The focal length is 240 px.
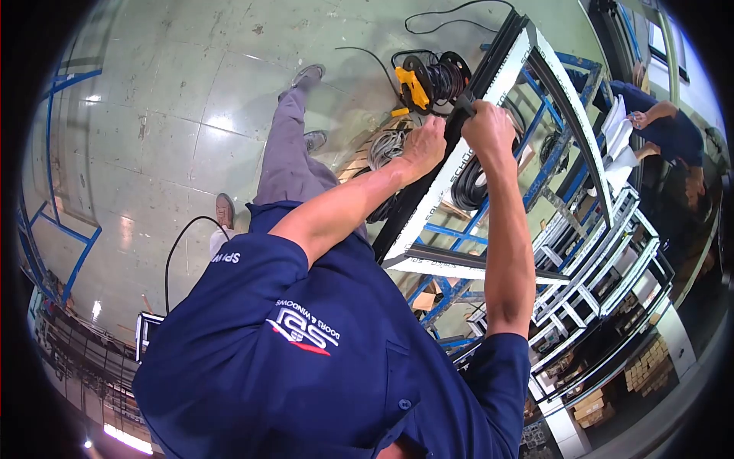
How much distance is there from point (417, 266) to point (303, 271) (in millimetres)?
461

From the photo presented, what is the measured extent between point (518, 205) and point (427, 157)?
19.5cm

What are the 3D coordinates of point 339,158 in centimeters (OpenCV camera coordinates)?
(-22.3, -40.2, 127.8)

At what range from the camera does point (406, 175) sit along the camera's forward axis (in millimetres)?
401

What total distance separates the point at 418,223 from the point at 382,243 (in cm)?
10.7

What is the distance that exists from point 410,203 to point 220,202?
117.2cm

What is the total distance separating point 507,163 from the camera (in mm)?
282

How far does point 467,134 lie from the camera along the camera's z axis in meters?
0.320

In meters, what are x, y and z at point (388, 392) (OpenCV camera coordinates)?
(0.009, 0.137, 0.164)

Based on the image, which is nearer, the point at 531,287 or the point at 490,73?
the point at 531,287

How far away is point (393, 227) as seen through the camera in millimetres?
561

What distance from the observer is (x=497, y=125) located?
28.9 centimetres

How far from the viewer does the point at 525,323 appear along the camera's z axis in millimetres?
269

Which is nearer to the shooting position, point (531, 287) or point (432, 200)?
point (531, 287)

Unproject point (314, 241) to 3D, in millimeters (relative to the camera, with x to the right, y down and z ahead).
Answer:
(-85, 16, 304)

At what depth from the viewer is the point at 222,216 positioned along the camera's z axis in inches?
44.85

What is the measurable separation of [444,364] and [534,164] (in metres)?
2.096

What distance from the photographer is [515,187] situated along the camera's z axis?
0.283 metres

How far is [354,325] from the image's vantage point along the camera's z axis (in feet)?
0.700

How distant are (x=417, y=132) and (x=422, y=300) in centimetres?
204.0
